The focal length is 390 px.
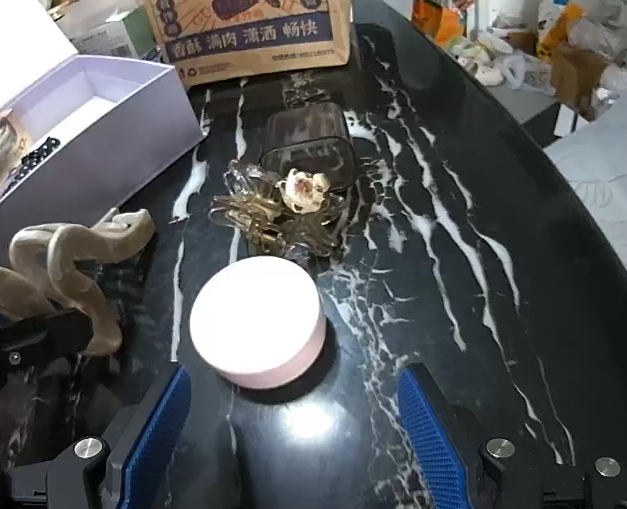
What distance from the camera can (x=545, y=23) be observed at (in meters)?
1.400

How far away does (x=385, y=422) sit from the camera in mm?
127

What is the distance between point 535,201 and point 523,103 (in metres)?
1.588

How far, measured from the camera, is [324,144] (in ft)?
0.580

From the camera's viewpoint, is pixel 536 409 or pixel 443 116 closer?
pixel 536 409

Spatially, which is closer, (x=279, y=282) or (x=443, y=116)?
(x=279, y=282)

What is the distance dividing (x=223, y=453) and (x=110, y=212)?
6.48 inches

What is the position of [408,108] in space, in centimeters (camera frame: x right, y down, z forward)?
(6.3, -9.6, 24.0)

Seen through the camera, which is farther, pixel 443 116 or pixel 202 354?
pixel 443 116

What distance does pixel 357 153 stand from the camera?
0.715ft

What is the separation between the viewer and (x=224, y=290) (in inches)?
5.78

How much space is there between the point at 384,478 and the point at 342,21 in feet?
0.950

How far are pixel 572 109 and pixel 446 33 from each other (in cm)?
71.5

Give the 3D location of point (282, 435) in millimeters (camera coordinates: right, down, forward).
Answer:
(-11, 65, 130)

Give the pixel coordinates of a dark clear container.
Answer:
[309, 141]

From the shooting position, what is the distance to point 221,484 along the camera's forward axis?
0.397 ft

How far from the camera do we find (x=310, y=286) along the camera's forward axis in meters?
0.142

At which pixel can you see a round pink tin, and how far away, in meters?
(256,329), 0.134 meters

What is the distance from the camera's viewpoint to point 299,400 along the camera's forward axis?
138 millimetres
